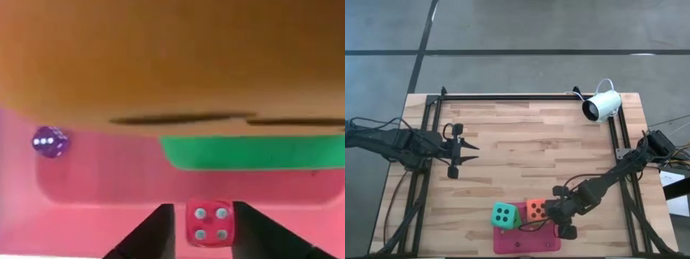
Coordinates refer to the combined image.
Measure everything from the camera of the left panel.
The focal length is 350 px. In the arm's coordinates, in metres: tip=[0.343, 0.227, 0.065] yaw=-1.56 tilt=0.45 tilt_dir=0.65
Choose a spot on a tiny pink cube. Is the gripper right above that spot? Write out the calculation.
Tiny pink cube: pixel (208, 222)
Going straight down, the gripper lands at: (209, 223)
Error right in the image ~ 0.001 m
Error up in the image ~ 0.001 m
Image right, in the arm's axes = (cos(yaw), sin(yaw)) = (cos(-1.56), sin(-1.56)) = (0.011, -1.000)
Image up, in the arm's axes = (-sin(yaw), cos(yaw)) = (1.000, 0.011)
Move = error right * image right + error up * image up = 0.001 * (0.011, -1.000) + 0.001 * (1.000, 0.011) = (0.001, -0.001) m
Goal = tip + move = (0.343, 0.227) + (0.001, -0.001) = (0.344, 0.226) m
Distance to move = sqrt(0.001**2 + (-0.001)**2) = 0.001 m
Lined up (within 0.02 m)? 0.001 < 0.02, so yes
